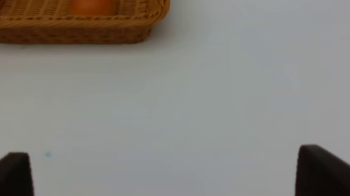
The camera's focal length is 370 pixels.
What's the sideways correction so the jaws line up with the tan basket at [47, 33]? 5.8 in to the left.
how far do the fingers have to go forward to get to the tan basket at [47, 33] 15.8 in.
